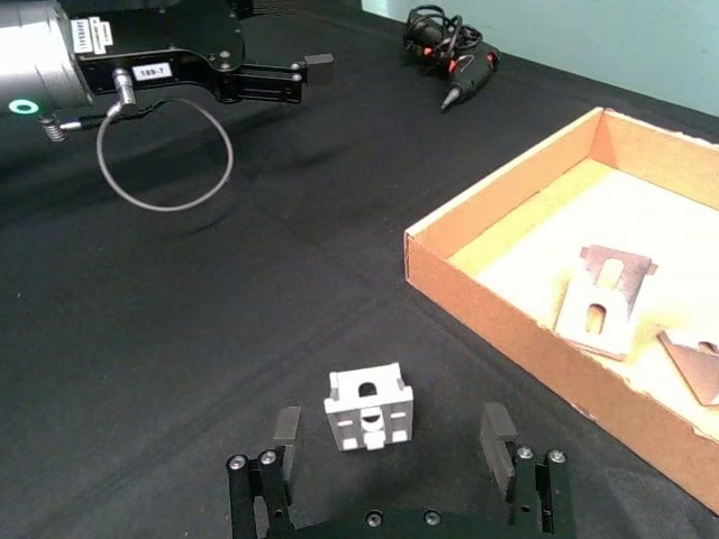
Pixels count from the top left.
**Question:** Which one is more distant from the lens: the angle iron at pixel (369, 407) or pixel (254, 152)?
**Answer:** pixel (254, 152)

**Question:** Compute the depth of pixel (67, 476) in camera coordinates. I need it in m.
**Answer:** 0.203 metres

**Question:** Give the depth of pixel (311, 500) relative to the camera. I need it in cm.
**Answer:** 18.9 centimetres

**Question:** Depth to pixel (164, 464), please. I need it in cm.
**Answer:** 20.4 centimetres

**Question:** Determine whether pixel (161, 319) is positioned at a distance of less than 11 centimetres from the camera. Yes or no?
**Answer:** no

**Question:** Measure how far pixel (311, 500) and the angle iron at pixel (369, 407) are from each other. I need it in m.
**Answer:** 0.053 metres

